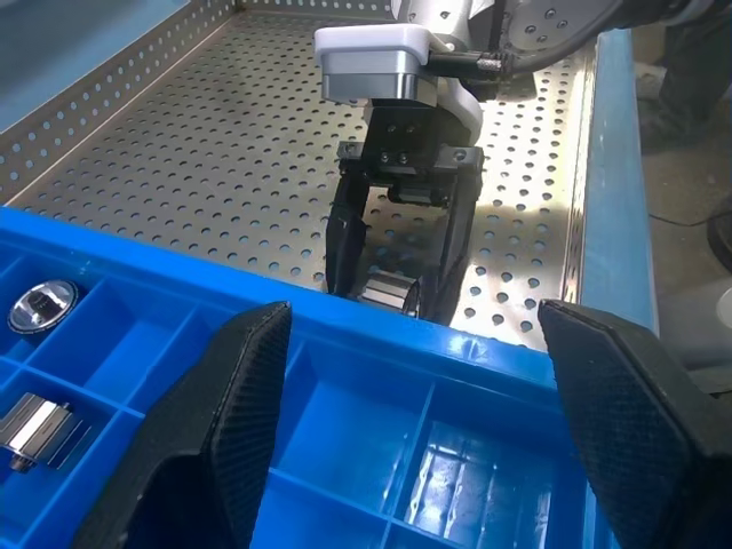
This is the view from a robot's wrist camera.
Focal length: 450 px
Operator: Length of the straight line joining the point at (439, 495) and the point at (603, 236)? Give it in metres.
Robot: About 0.170m apart.
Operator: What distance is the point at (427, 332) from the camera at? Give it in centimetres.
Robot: The point at (427, 332) sits about 16.1cm away.
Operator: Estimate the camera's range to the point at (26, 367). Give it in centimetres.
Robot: Somewhere near 18.8cm.
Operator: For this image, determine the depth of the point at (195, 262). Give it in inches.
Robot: Maybe 7.6in.
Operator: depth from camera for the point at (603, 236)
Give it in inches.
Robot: About 9.9in.
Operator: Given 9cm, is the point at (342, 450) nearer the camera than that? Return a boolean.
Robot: false
